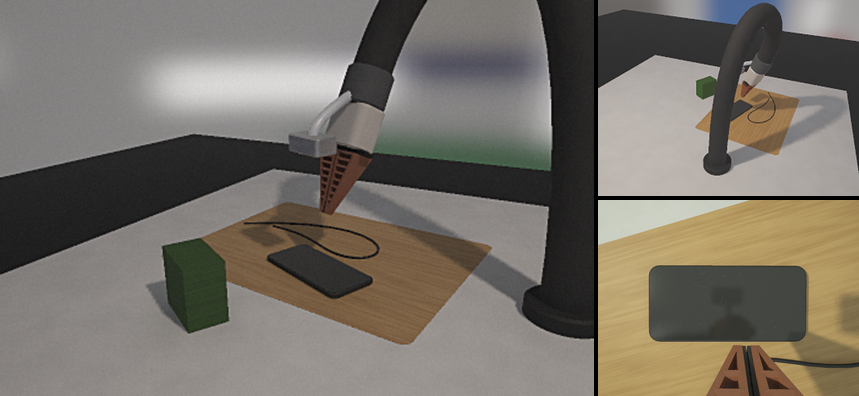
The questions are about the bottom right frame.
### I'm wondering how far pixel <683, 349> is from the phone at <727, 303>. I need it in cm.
6.7

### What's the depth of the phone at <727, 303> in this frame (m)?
0.162

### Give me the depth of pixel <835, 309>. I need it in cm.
17.0

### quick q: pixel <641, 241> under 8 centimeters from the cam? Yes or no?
No.

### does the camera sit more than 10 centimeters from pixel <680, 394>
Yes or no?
Yes.

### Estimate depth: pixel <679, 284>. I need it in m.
0.161

